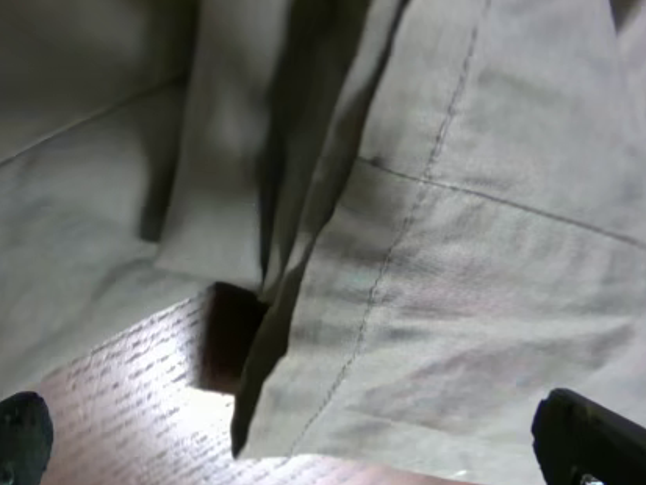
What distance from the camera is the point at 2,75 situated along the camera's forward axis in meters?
0.112

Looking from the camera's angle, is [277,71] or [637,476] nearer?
[637,476]

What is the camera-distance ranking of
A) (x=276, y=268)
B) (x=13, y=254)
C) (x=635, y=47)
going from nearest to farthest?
1. (x=13, y=254)
2. (x=276, y=268)
3. (x=635, y=47)

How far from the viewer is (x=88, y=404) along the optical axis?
0.455ft

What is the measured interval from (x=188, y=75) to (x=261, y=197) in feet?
0.124

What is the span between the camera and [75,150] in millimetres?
123

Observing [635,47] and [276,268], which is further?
[635,47]

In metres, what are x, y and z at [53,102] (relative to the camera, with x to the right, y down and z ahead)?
(-0.065, -0.034, 0.118)

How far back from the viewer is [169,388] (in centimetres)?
14.9

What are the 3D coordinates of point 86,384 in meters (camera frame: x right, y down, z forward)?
(-0.065, 0.039, 0.137)

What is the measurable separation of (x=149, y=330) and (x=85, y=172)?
47 millimetres

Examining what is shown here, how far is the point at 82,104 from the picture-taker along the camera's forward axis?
12.1 cm

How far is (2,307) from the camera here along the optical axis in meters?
0.123

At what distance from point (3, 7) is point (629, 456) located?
0.145 m

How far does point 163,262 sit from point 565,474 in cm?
10.4

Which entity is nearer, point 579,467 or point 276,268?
point 579,467

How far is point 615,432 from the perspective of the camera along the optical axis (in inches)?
3.01

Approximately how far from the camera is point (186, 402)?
153 millimetres

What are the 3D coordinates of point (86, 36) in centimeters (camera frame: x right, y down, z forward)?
(-5.7, -5.0, 11.8)

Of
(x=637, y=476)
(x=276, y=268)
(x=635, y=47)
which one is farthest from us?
(x=635, y=47)

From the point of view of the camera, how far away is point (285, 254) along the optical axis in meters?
0.142

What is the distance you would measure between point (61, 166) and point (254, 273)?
58 mm
